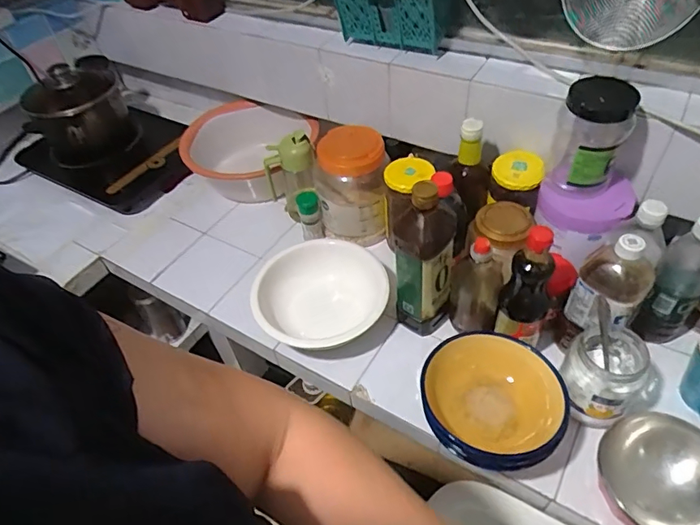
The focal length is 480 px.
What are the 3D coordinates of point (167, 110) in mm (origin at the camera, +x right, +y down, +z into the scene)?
(-519, -434, 1378)

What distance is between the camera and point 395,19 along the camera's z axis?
79.3 centimetres

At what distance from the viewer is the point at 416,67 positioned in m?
0.838

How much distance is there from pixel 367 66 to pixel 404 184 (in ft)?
0.823

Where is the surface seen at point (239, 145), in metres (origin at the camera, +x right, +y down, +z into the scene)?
(-0.265, -0.280, 1.163)

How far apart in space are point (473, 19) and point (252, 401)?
0.753m

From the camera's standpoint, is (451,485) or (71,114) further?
(71,114)

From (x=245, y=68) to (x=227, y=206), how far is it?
1.125 ft

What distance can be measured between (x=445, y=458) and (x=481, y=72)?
600mm

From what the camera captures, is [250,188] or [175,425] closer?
[175,425]

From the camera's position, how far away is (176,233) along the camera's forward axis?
1.010 m

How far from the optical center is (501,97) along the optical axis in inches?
31.18

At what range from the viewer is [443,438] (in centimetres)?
57.5

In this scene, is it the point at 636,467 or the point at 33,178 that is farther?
the point at 33,178

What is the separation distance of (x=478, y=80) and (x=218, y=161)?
0.674 metres

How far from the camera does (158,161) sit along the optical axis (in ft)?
3.582

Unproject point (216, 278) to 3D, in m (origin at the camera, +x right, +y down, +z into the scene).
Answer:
(-0.251, 0.030, 0.910)

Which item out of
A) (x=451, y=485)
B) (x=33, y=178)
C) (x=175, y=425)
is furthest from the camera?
(x=33, y=178)

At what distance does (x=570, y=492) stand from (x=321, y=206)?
59.3cm

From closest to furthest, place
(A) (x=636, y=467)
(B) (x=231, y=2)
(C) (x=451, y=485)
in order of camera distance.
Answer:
(A) (x=636, y=467), (C) (x=451, y=485), (B) (x=231, y=2)

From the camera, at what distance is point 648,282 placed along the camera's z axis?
24.03 inches

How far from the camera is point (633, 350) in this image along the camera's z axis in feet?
2.115

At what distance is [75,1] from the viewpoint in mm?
1170
